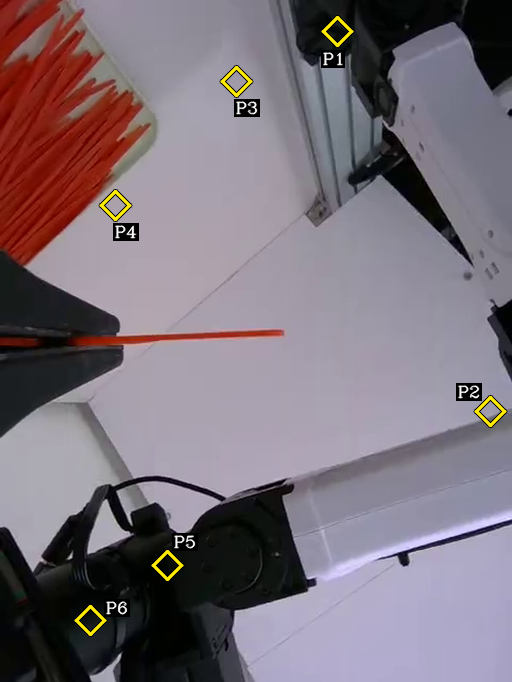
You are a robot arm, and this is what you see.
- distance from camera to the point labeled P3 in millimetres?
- 464 mm
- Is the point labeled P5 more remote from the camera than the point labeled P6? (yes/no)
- yes
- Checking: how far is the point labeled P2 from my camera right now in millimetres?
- 704 mm
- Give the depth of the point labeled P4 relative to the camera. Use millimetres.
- 507 mm
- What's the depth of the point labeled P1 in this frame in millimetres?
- 416 mm
